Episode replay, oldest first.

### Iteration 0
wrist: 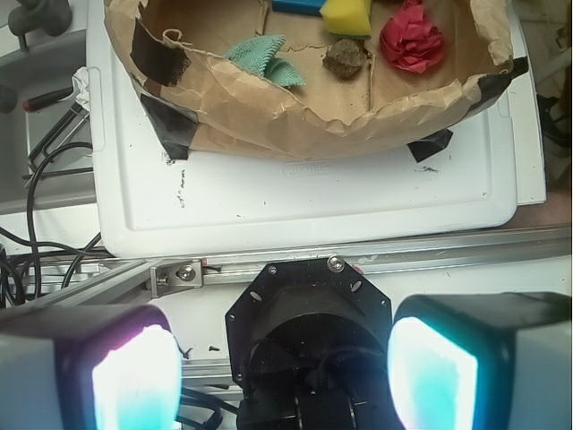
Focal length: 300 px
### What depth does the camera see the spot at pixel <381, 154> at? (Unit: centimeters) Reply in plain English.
From the lens, the spot at pixel <381, 154> is about 28.2 cm away.

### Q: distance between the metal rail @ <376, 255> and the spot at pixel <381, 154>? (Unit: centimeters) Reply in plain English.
A straight line from the metal rail @ <376, 255> to the spot at pixel <381, 154> would be 9.7 cm long.

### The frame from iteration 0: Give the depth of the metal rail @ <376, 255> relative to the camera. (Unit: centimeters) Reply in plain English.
From where the picture was taken, the metal rail @ <376, 255> is about 27.9 cm away.


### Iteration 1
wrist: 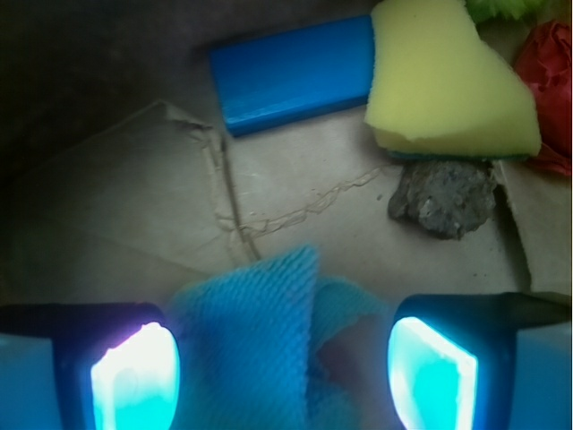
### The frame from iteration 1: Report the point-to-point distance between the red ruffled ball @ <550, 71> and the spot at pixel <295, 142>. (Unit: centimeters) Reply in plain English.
A string stretched from the red ruffled ball @ <550, 71> to the spot at pixel <295, 142> would measure 9.7 cm.

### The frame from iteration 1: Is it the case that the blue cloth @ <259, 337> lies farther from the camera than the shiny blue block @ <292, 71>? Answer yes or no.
No


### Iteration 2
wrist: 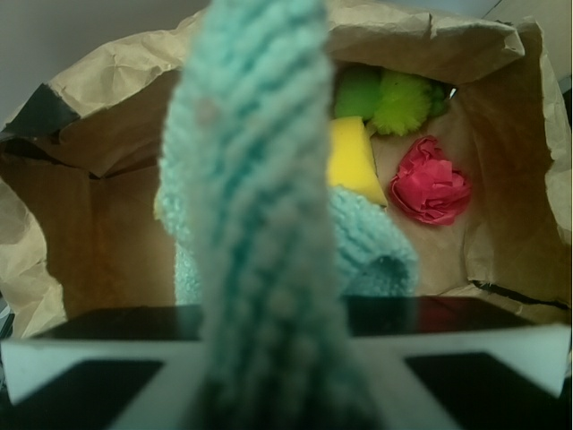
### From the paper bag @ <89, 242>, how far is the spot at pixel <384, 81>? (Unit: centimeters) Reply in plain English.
Between the paper bag @ <89, 242> and the spot at pixel <384, 81>, the distance is 21.7 cm.

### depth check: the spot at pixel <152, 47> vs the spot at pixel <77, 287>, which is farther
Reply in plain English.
As for the spot at pixel <152, 47> and the spot at pixel <77, 287>, the farther away is the spot at pixel <77, 287>.

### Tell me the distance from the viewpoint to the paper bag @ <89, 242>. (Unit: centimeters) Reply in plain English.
From the viewpoint of this photo, the paper bag @ <89, 242> is 19.2 cm away.

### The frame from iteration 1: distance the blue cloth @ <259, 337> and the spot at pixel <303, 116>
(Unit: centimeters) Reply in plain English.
Straight-line distance, the blue cloth @ <259, 337> to the spot at pixel <303, 116>: 8.3 cm.

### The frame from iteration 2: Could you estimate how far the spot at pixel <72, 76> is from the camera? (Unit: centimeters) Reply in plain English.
From the lens, the spot at pixel <72, 76> is about 10.3 cm away.

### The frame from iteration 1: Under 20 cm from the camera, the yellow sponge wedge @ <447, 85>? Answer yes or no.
Yes

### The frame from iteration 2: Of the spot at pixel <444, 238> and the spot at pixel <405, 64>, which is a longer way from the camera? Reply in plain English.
Of the spot at pixel <444, 238> and the spot at pixel <405, 64>, the camera is farther from the spot at pixel <444, 238>.

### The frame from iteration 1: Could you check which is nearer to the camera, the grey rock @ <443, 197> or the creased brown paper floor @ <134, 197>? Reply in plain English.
Looking at the grey rock @ <443, 197> and the creased brown paper floor @ <134, 197>, what sits nearer the lens is the grey rock.

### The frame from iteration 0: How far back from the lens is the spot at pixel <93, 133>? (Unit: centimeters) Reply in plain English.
The camera depth at the spot at pixel <93, 133> is 28.5 cm.

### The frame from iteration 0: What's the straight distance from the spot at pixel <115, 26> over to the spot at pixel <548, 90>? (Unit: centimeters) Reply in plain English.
Between the spot at pixel <115, 26> and the spot at pixel <548, 90>, the distance is 40.7 cm.

